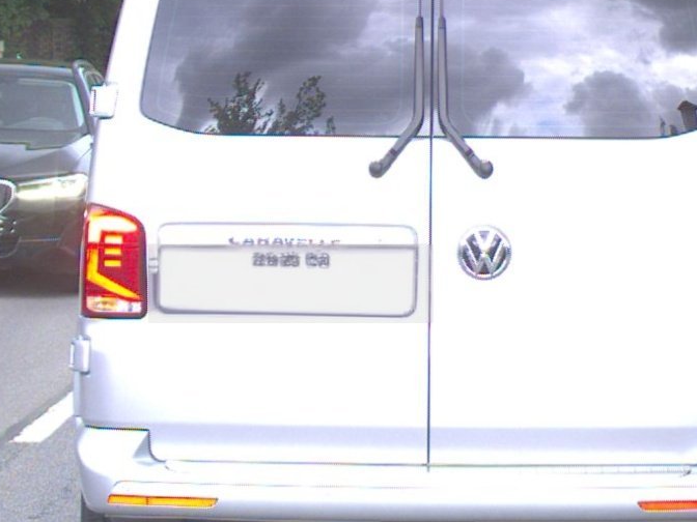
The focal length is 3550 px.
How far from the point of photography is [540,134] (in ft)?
28.7

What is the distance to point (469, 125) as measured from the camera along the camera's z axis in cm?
875

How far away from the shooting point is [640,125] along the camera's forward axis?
28.8 ft

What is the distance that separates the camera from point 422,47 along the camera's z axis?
28.8 ft

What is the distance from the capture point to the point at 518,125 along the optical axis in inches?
344

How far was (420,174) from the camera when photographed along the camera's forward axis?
8676 millimetres
